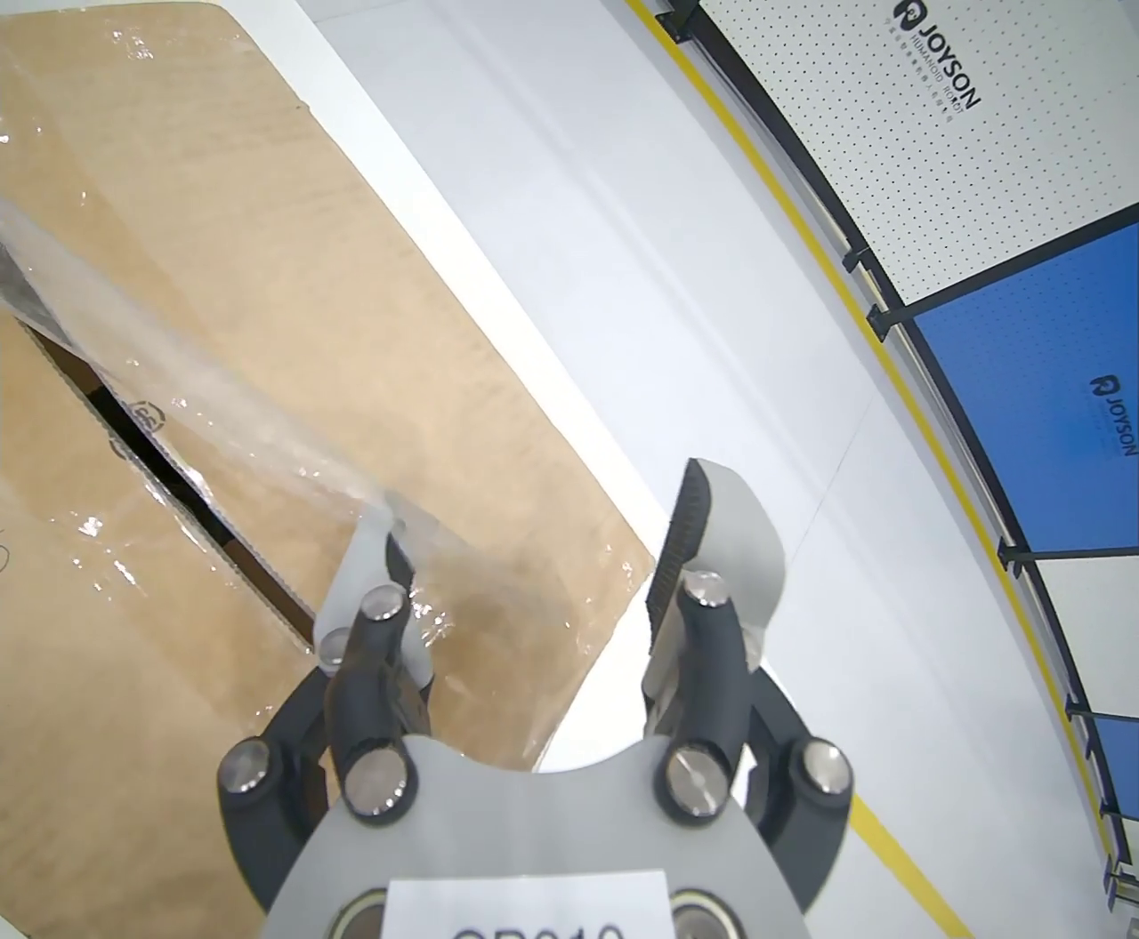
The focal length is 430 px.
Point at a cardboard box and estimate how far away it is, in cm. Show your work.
Location: (306, 333)
Edges: (179, 461), (428, 264)
Span in the image = √((428 - 179)² + (461 - 264)²) = 318 px
Real span ≈ 11.2 cm
Distance from the camera = focal length · real span / span in the image = 430 · 11.2 / 318 = 15.1 cm
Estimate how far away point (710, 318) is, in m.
1.296
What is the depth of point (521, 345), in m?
0.188
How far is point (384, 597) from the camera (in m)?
0.088
